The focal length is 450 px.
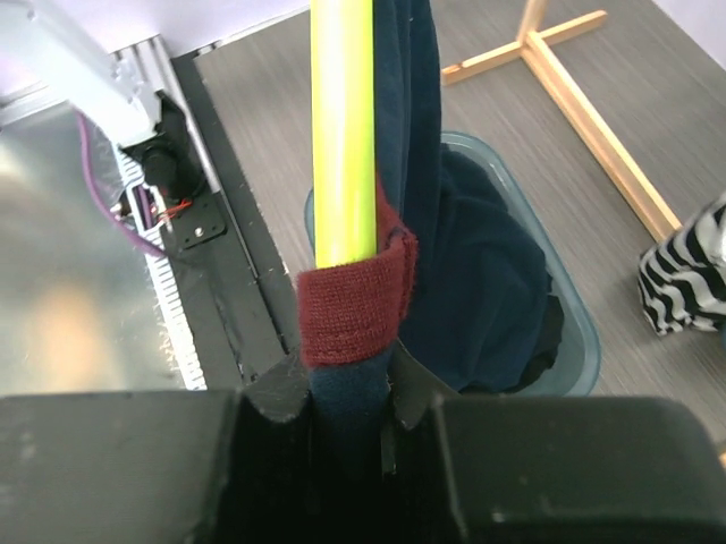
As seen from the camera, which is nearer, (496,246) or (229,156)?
(496,246)

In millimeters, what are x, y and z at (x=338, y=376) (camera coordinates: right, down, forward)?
(-5, 19, 80)

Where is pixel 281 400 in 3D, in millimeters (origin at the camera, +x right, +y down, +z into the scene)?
(-14, 22, 76)

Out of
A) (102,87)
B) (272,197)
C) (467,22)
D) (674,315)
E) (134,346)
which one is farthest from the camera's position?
(467,22)

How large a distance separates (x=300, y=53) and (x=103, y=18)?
312 mm

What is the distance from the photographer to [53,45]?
0.383m

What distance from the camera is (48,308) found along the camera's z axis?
598mm

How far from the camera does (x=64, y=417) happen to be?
33mm

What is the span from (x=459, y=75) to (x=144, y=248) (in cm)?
52.5

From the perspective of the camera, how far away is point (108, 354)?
22.40 inches

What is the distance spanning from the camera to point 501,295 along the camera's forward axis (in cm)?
44.1

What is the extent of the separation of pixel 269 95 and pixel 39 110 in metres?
0.384

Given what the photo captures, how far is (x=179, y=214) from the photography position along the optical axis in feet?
2.050

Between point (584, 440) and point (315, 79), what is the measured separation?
7.3 cm

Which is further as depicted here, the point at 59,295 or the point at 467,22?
the point at 467,22

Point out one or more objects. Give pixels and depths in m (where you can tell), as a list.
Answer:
- maroon strap [352, 299]: 0.078 m
- hanger bar [343, 137]

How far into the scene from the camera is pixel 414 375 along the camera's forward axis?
0.090m

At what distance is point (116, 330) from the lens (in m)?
0.579
